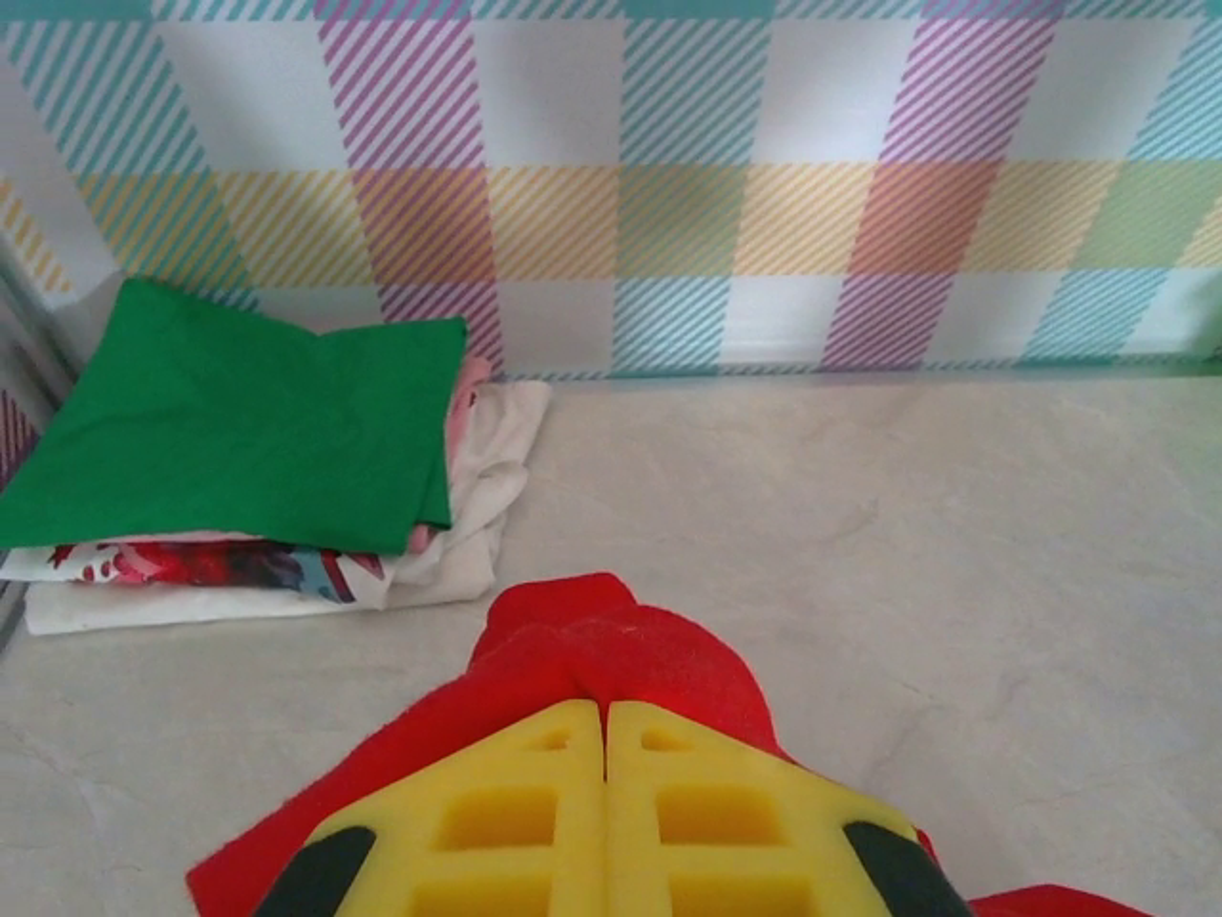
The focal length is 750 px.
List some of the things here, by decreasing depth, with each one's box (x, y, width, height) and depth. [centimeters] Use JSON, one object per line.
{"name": "pink cloth", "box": [409, 357, 84, 197], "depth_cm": 53.7}
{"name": "white folded cloth", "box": [25, 382, 525, 252], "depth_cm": 49.5}
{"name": "green folded cloth", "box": [0, 279, 466, 275], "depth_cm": 45.8}

